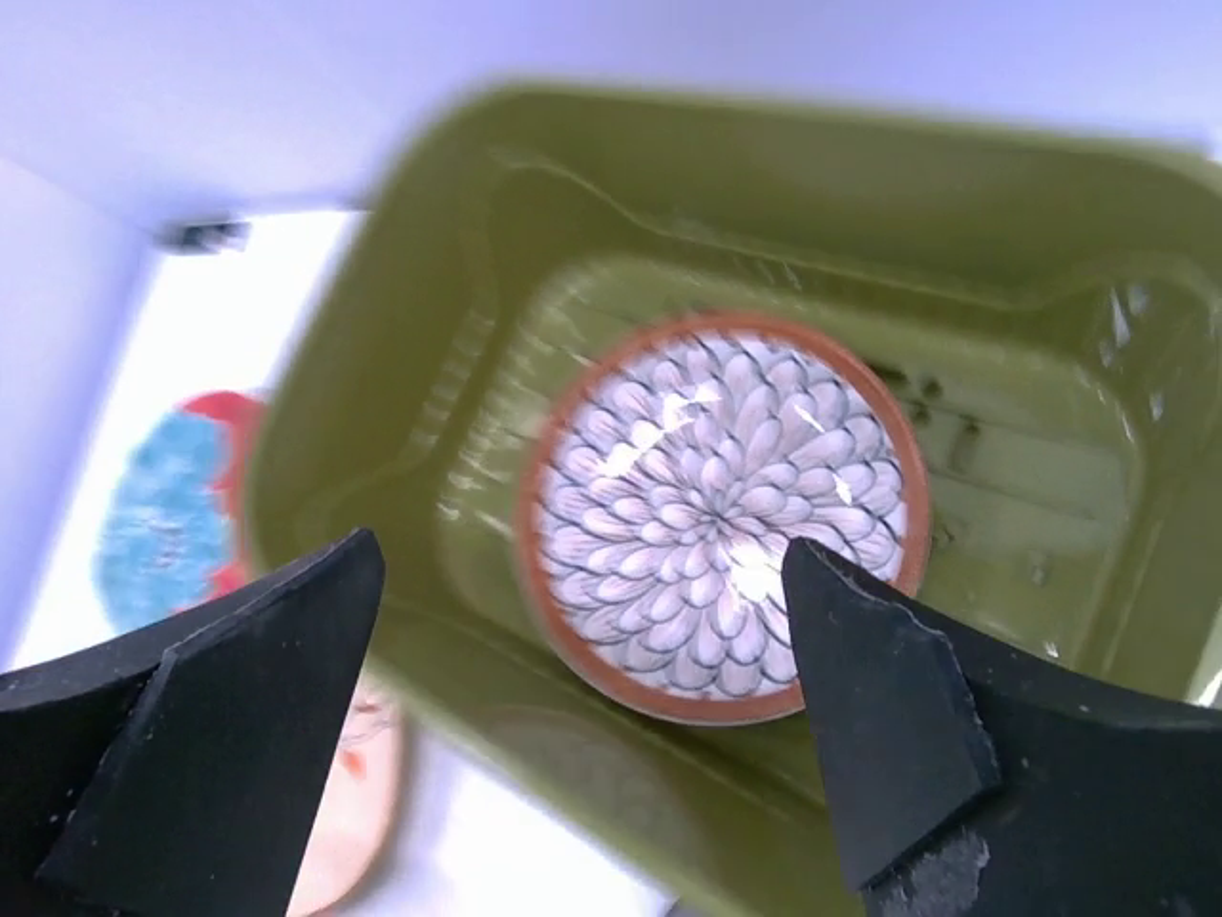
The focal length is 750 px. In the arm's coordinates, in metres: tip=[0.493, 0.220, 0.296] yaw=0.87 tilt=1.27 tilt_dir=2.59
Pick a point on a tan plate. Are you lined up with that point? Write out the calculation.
Tan plate: at (728, 434)
Going straight down, the gripper lands at: (801, 658)
Offset right in the picture ≈ -0.029 m
Offset up in the picture ≈ 0.113 m
Picture right, in the arm's axes = (cos(yaw), sin(yaw)) = (cos(0.87), sin(0.87)) = (0.645, 0.764)
Picture up, in the arm's axes = (-sin(yaw), cos(yaw)) = (-0.764, 0.645)
Move = offset right * picture right + offset up * picture up = -0.029 * (0.645, 0.764) + 0.113 * (-0.764, 0.645) = (-0.105, 0.051) m
New position = tip + move = (0.493, 0.220) + (-0.105, 0.051) = (0.388, 0.271) m
Distance to move = sqrt((-0.105)^2 + 0.051^2) = 0.117 m
Lined up (within 0.02 m)? 0.117 >= 0.02, so no
